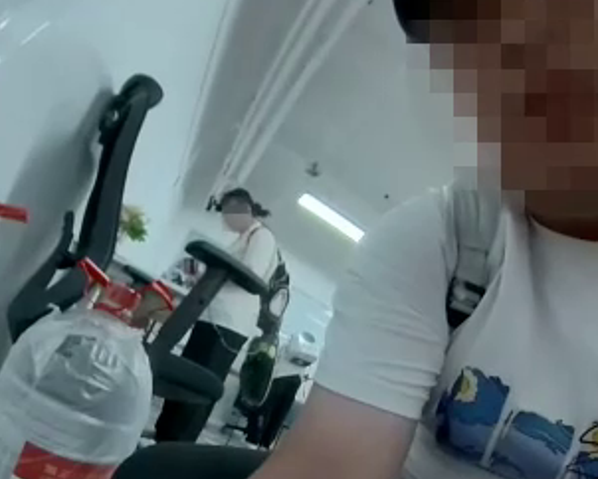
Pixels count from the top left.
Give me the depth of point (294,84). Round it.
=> 2.6 m.
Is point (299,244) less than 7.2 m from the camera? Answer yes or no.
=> Yes.
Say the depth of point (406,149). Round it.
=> 3.6 m.
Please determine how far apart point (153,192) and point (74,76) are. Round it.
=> 1.6 m.
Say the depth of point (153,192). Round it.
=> 2.1 m.
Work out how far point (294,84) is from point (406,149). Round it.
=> 1.7 m.
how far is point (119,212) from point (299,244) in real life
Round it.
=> 4.5 m.
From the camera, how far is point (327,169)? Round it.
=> 4.2 m.
